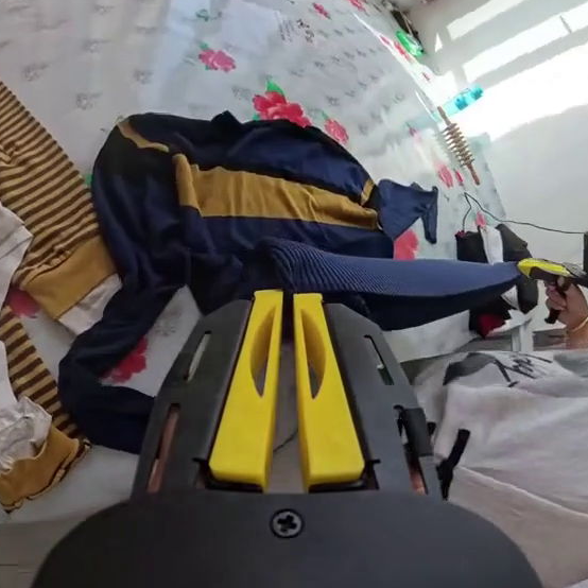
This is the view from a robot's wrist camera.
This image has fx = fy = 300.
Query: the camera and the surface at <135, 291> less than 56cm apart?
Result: Yes
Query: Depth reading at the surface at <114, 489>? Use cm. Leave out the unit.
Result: 28
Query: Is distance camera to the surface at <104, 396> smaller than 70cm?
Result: Yes
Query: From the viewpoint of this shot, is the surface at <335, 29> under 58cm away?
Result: No
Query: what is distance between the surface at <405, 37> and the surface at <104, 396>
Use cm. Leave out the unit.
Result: 208
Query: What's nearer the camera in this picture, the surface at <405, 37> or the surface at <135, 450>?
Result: surface at <135, 450>
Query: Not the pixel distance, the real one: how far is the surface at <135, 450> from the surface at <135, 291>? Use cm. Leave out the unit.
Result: 19
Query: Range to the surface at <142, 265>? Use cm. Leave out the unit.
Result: 33
